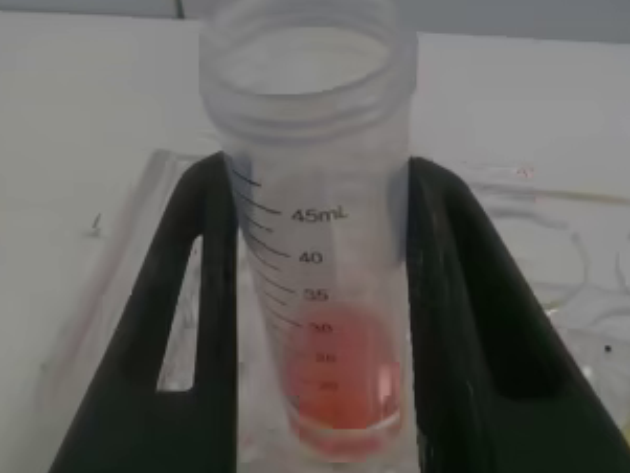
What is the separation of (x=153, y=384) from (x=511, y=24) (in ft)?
0.999

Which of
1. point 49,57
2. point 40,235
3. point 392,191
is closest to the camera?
point 392,191

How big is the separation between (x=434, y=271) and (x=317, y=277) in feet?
0.092

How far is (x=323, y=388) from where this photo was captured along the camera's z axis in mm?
142

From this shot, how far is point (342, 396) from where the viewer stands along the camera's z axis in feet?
0.472

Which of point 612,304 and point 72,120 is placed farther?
point 72,120

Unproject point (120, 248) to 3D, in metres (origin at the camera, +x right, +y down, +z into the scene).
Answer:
(-0.076, 0.004, 0.259)

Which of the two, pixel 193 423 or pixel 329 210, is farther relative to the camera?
pixel 329 210

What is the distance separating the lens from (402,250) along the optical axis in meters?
0.126

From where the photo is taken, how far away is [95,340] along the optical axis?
9.18 inches

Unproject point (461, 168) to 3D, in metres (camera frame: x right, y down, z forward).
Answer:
(0.059, -0.028, 0.281)

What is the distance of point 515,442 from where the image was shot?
0.246ft

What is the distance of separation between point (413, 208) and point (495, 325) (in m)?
0.033

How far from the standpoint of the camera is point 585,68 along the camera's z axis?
32.1 cm

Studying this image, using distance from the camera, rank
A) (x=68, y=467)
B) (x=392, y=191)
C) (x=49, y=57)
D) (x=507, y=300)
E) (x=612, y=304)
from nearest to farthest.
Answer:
(x=68, y=467)
(x=507, y=300)
(x=392, y=191)
(x=612, y=304)
(x=49, y=57)

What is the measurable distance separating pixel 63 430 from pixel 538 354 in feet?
0.565

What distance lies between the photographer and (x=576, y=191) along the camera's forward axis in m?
0.271

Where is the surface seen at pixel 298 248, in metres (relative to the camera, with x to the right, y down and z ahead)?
(-0.003, 0.002, 0.118)

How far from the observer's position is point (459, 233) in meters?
0.105

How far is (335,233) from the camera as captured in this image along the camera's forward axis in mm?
116

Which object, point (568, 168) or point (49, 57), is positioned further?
point (49, 57)

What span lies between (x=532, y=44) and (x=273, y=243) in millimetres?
262

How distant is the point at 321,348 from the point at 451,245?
42mm
